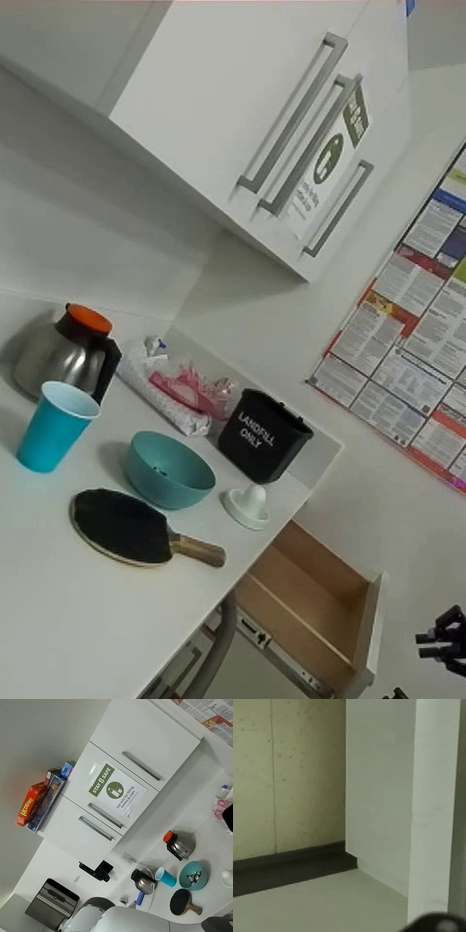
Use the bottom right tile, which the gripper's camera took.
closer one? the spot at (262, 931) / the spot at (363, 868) the spot at (262, 931)
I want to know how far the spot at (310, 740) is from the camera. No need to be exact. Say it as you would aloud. one hundred three centimetres
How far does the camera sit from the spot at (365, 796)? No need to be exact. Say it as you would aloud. ninety-eight centimetres
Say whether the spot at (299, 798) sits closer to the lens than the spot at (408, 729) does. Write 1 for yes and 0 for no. 0
